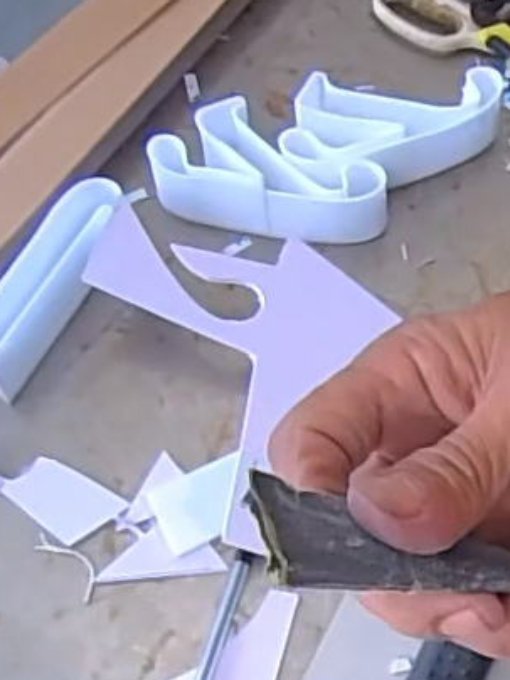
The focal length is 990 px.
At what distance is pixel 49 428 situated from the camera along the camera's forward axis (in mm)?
540

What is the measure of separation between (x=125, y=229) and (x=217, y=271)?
57 mm

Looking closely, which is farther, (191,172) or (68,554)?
(191,172)

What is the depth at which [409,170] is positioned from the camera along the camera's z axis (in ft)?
1.93

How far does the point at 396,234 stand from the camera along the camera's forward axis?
0.59 metres

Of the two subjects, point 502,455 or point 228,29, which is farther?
point 228,29

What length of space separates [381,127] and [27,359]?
0.785ft

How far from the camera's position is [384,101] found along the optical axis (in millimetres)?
587

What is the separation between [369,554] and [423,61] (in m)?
0.50

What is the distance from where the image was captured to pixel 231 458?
1.687ft

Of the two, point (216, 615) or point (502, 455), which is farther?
point (216, 615)

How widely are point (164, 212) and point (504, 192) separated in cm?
20.8

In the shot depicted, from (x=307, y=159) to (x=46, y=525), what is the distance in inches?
9.77

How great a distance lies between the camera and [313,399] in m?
0.26

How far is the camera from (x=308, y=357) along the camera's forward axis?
53.1cm

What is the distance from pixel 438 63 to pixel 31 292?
0.31m

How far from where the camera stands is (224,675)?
0.46 metres

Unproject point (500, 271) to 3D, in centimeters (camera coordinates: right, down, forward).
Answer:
(14.3, -4.0, 56.8)

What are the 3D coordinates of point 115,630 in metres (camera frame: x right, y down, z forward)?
(-0.066, 0.140, 0.481)

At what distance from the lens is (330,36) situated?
67.1cm

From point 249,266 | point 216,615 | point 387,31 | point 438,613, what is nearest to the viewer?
point 438,613

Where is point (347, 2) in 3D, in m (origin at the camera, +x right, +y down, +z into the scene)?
(0.064, -0.230, 0.681)

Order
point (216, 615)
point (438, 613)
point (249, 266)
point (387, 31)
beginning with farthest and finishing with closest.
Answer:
1. point (387, 31)
2. point (249, 266)
3. point (216, 615)
4. point (438, 613)
